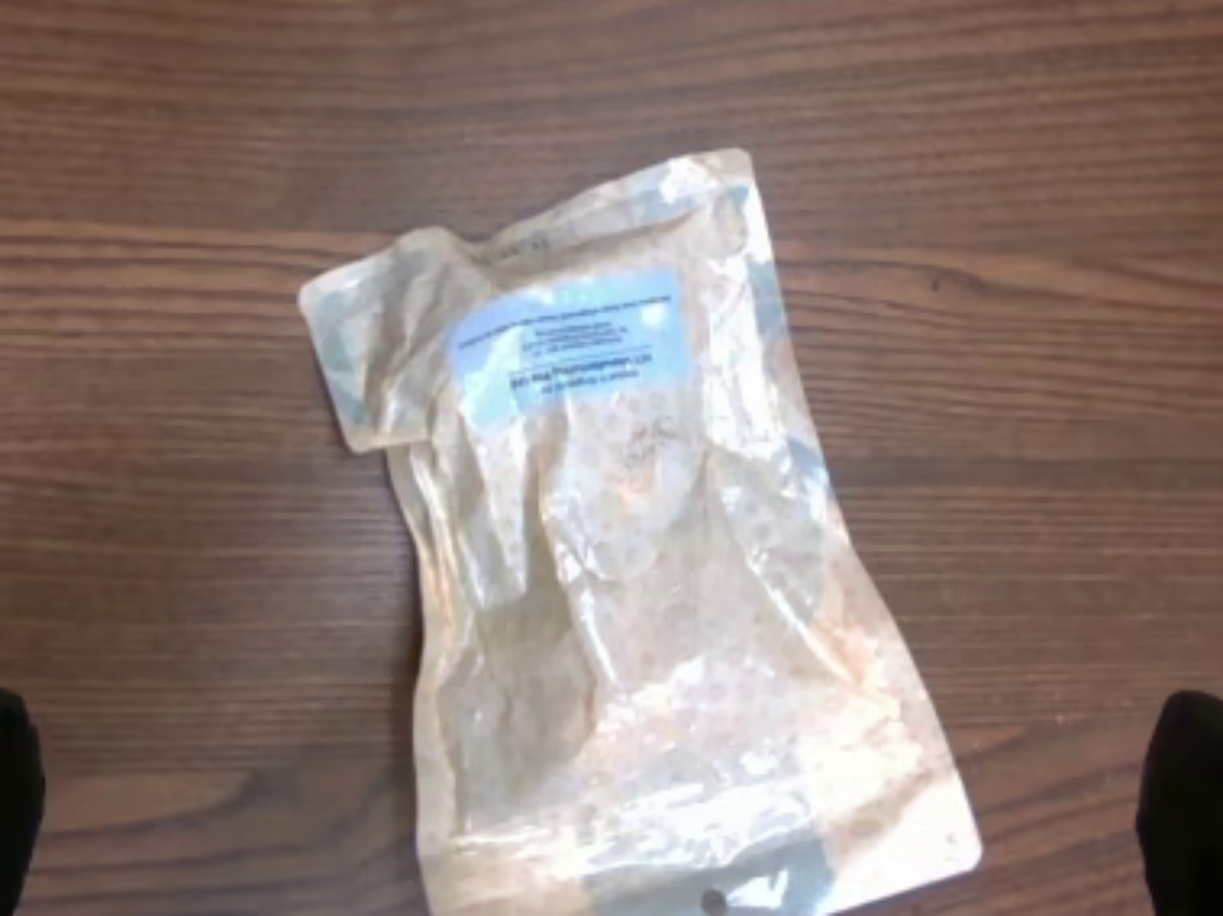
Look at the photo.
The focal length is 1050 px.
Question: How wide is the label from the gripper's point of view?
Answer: 32 millimetres.

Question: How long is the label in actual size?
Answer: 73 millimetres.

